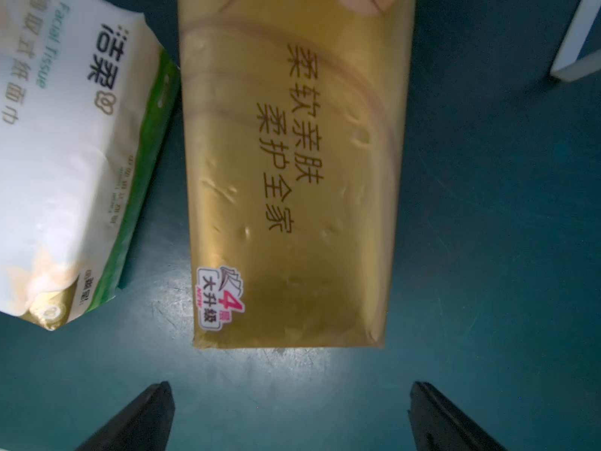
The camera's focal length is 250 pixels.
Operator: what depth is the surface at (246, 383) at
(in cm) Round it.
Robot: 18 cm
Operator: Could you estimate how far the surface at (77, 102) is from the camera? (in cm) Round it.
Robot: 10 cm
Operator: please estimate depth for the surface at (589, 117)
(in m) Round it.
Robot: 0.17 m
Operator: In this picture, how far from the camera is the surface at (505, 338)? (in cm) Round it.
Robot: 19 cm
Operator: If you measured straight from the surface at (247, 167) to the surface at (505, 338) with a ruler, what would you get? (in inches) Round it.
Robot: 9 in
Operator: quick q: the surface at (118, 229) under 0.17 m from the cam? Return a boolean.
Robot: true
